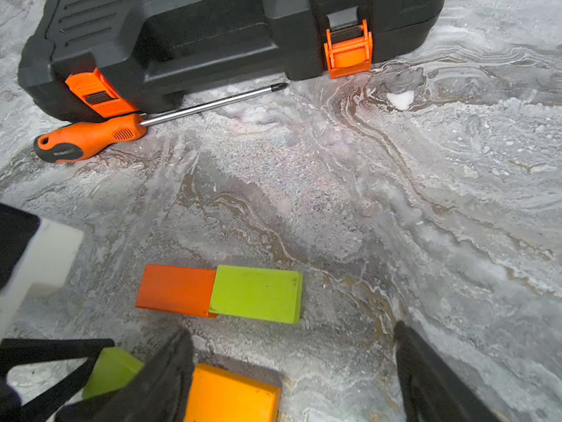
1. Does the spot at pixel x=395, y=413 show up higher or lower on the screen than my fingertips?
lower
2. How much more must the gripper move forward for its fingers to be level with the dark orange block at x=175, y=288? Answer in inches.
3.4 inches
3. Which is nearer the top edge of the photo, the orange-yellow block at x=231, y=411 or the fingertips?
the fingertips
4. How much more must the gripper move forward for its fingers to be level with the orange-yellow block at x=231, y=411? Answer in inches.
1.2 inches
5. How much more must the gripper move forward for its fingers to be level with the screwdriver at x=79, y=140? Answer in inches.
7.7 inches
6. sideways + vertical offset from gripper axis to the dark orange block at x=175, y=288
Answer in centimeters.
8.8 centimeters to the left; 6.6 centimeters down
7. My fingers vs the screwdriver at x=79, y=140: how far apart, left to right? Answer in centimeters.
21.1 centimeters to the left
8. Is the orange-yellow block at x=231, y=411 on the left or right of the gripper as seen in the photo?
left
